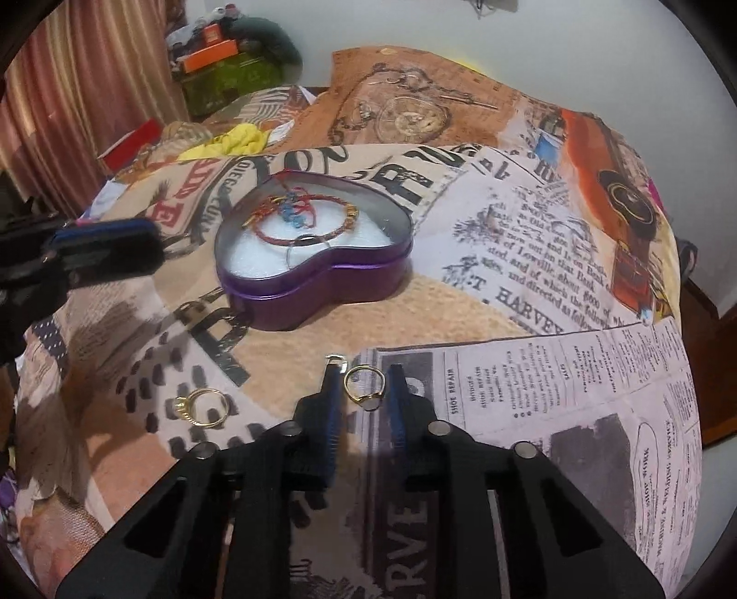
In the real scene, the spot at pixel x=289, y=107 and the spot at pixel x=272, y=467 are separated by 100 cm, point to point.
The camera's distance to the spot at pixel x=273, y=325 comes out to 13 cm.
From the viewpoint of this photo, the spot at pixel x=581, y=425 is 10 cm away.
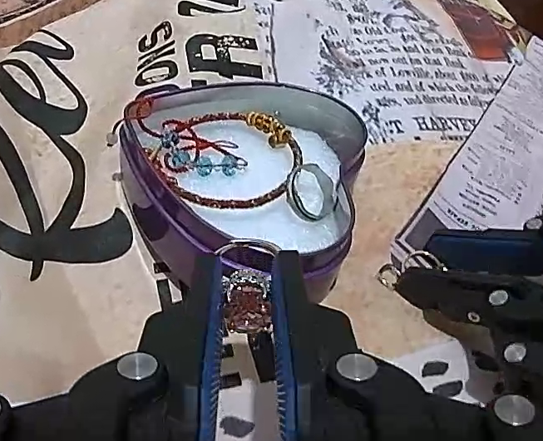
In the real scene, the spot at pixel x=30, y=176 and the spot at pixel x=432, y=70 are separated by 24 cm, point to point.
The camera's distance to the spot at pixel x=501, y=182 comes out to 25 cm.
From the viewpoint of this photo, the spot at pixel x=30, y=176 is 22 cm away.
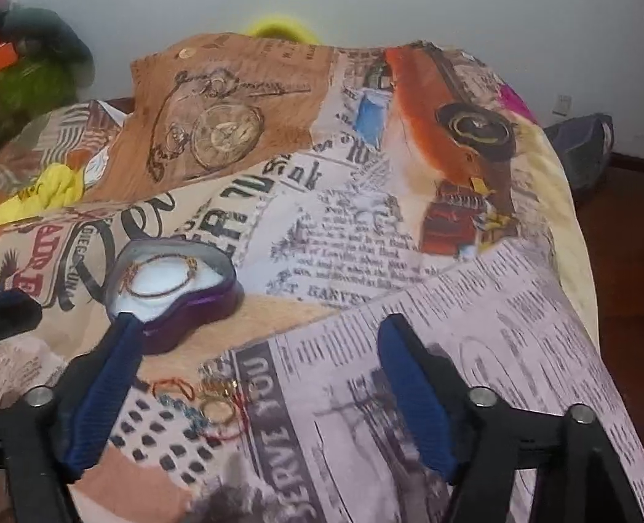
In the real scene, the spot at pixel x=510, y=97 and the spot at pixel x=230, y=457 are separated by 74 cm, point to point.
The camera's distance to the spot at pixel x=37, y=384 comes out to 21 cm.
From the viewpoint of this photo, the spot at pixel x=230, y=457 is 19 cm away.
